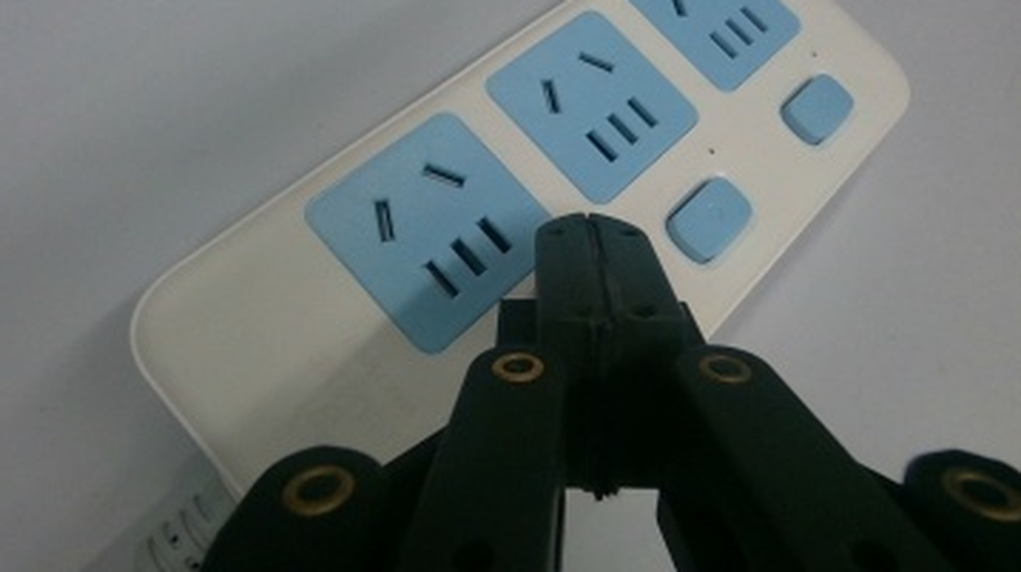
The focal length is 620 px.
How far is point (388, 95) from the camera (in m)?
0.150
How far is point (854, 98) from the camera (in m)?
0.144
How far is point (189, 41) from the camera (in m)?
0.143
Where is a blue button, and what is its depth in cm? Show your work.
Position in the image: (709, 217)
Endpoints: (687, 197), (731, 241)
Size in the image = sqrt((731 - 687)**2 + (241 - 197)**2) = 62 px
Physical size ~ 1.2 cm
Distance from the camera = focal length * physical size / size in the image = 620 * 1.2 / 62 = 12.0 cm
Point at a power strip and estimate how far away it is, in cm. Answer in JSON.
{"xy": [538, 189], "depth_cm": 11.7}
